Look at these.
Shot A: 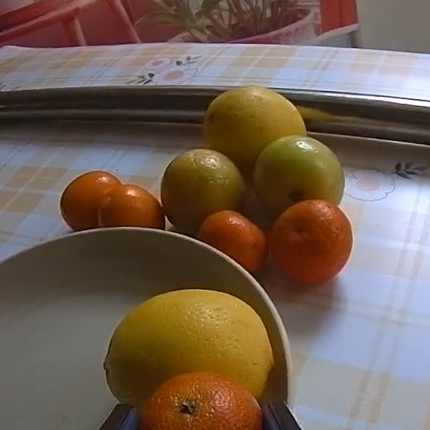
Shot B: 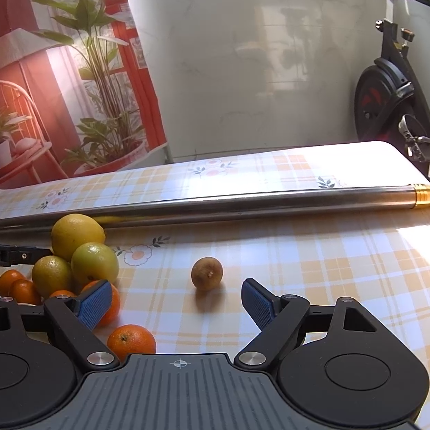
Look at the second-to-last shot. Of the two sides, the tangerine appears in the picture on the right.
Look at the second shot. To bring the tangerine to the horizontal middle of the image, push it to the right.
